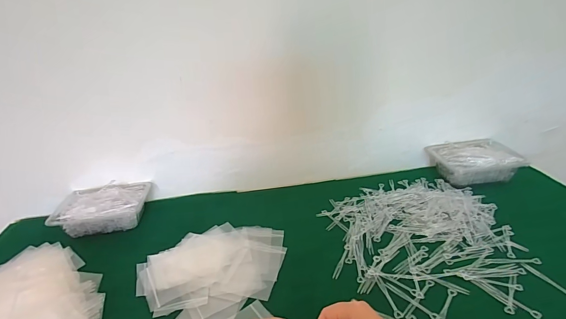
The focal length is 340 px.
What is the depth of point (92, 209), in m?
0.693
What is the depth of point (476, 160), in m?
0.756
